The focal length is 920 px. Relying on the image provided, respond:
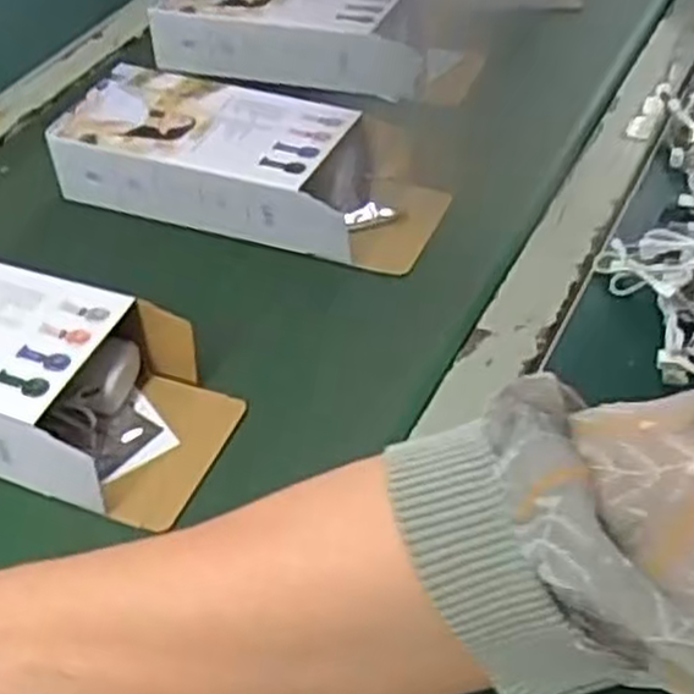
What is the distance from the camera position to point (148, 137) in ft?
1.94

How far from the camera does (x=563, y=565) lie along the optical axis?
0.803ft

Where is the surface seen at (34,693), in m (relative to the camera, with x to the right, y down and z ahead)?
(-0.098, 0.109, 0.273)

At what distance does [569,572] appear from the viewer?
244 mm

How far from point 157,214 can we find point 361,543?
0.40 meters

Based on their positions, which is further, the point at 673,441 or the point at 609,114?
the point at 609,114

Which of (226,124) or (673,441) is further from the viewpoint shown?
(226,124)

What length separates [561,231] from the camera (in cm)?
58.8

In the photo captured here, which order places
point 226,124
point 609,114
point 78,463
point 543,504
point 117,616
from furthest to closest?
point 609,114 → point 226,124 → point 78,463 → point 117,616 → point 543,504

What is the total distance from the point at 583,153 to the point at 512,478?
0.44 m

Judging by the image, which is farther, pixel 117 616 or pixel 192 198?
pixel 192 198

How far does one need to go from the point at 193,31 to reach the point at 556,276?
1.180 feet

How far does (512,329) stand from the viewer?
524mm

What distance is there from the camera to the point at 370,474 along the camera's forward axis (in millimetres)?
289

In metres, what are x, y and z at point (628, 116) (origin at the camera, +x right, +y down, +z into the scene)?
(0.192, -0.157, 0.678)

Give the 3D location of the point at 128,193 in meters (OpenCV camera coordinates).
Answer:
(-0.146, -0.101, 0.608)

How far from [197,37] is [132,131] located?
6.54 inches

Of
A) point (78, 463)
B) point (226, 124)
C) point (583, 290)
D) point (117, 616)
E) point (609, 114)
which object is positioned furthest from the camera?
point (609, 114)

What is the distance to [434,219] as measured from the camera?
60.5cm

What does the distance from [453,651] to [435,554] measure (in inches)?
1.35

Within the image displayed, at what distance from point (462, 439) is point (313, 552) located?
0.199 ft

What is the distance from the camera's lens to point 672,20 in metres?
0.79

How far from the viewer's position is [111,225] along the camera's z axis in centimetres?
62.8
